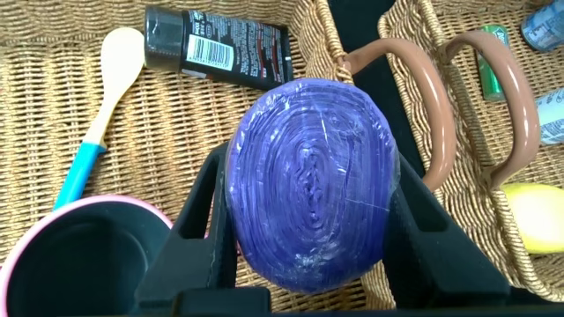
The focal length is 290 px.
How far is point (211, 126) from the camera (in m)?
0.25
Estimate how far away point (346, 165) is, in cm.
8.4
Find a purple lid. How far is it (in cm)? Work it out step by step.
Position in the image: (308, 180)
Edges: (288, 289), (329, 79)
Span in the image = sqrt((329 - 288)^2 + (289 - 79)^2) = 214 px
Physical span: about 6.6 cm
Distance = focal length * physical span / span in the image = 290 * 6.6 / 214 = 8.9 cm
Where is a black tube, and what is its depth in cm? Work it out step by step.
Position in the image: (219, 46)
Edges: (145, 33), (290, 61)
Span in the image = sqrt((290 - 145)^2 + (61 - 33)^2) = 148 px
Physical span: about 12.8 cm
Distance = focal length * physical span / span in the image = 290 * 12.8 / 148 = 25.1 cm
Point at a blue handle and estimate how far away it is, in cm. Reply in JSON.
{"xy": [80, 172], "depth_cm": 21.1}
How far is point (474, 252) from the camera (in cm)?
7.0
